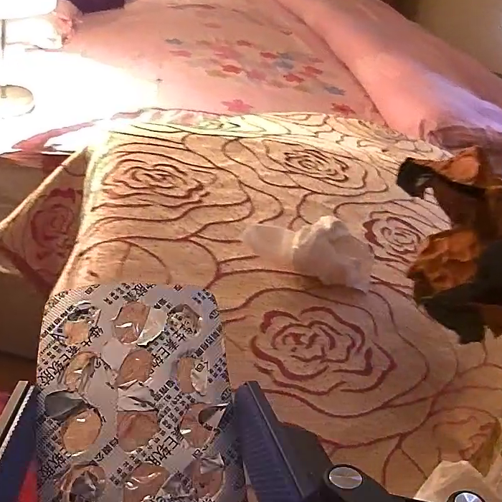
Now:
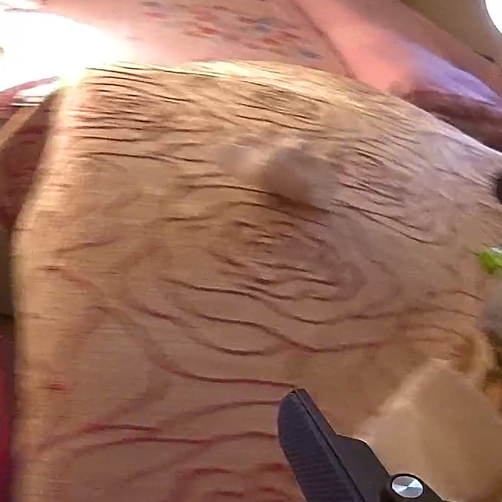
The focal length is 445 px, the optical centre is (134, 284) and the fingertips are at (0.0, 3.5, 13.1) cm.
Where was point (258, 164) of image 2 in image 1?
[291, 247]
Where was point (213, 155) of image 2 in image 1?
[244, 235]
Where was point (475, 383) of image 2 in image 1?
[498, 469]
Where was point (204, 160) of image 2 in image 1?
[235, 241]
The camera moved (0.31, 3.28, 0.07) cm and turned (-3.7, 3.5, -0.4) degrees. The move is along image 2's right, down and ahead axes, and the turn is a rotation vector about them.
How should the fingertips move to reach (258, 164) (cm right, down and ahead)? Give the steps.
In image 1: (291, 247)
Lens distortion: too large to triangulate
Estimated depth ≈ 23.4 cm
Right of the camera ≈ 6.9 cm
Down from the camera ≈ -6.7 cm
From the fingertips = (right, down, depth) - fingertips = (6.9, -6.7, 23.4) - (0.0, 3.5, 13.1) = (6.9, -10.2, 10.3) cm
Between the fingers? no
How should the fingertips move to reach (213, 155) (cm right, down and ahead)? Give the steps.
In image 1: (244, 235)
Lens distortion: too large to triangulate
Estimated depth ≈ 26.5 cm
Right of the camera ≈ 4.9 cm
Down from the camera ≈ -8.0 cm
From the fingertips = (right, down, depth) - fingertips = (4.9, -8.0, 26.5) - (0.0, 3.5, 13.1) = (4.9, -11.5, 13.4) cm
Between the fingers? no
